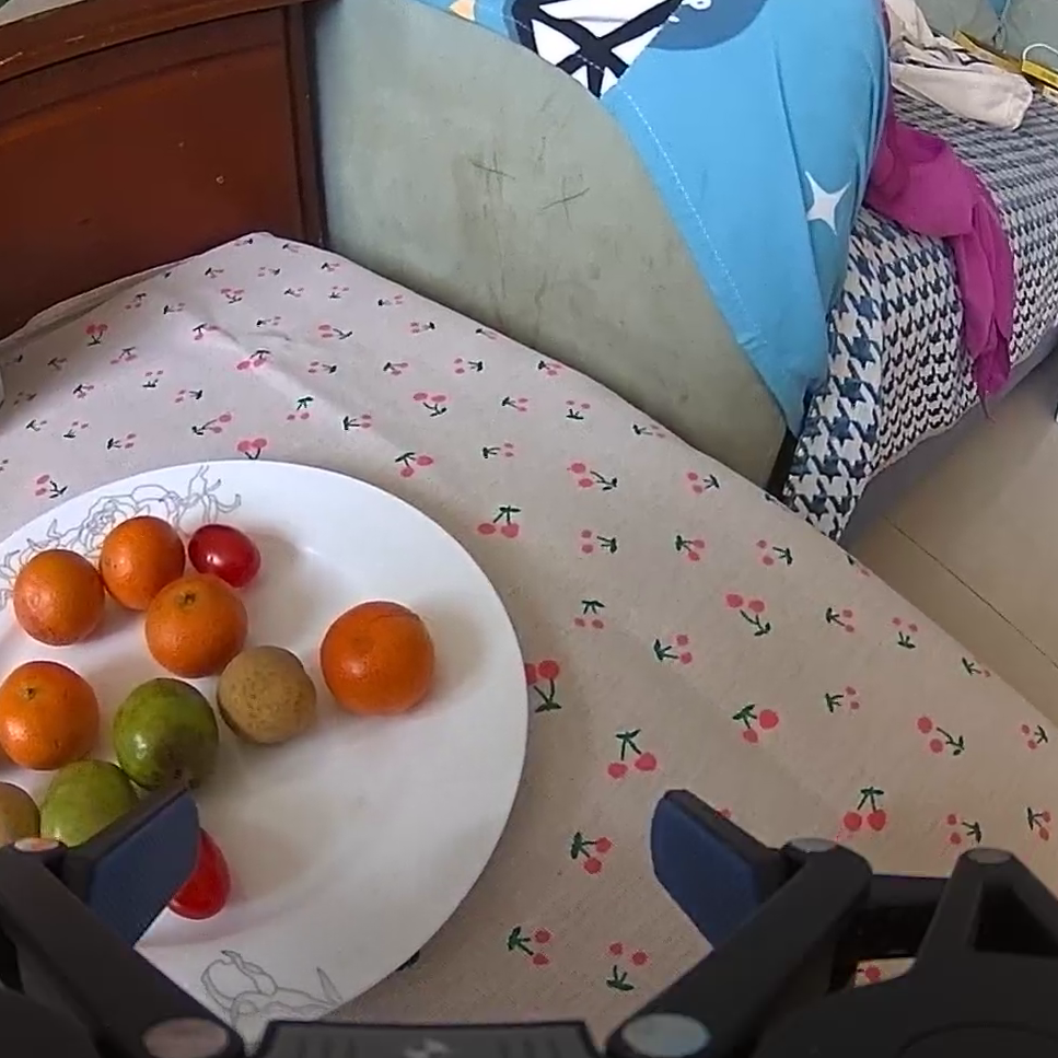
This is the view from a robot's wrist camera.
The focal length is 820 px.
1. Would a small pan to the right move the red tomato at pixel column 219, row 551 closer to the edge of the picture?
yes
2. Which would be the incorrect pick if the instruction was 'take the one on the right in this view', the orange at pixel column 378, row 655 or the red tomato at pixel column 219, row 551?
the red tomato
